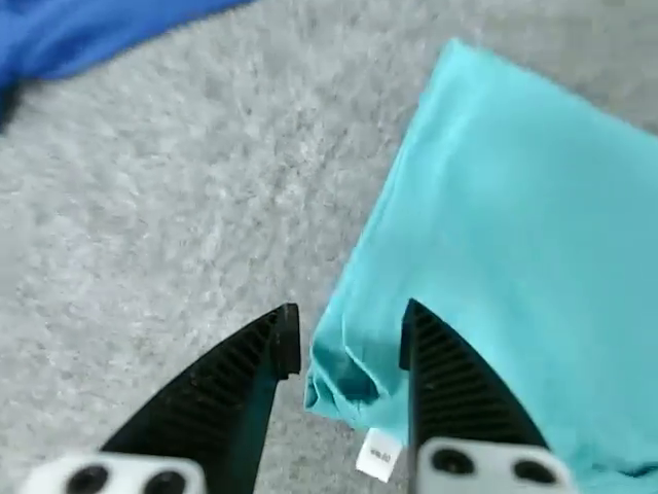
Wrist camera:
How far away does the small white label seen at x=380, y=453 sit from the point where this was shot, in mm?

Approx. 199 mm

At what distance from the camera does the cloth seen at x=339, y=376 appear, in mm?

Approx. 175 mm

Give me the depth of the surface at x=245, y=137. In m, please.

Approx. 0.160 m

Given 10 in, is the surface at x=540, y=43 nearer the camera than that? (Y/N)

Y

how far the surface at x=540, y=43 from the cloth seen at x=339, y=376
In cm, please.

Approx. 13.3 cm

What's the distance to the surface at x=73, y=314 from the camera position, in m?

Approx. 0.182 m

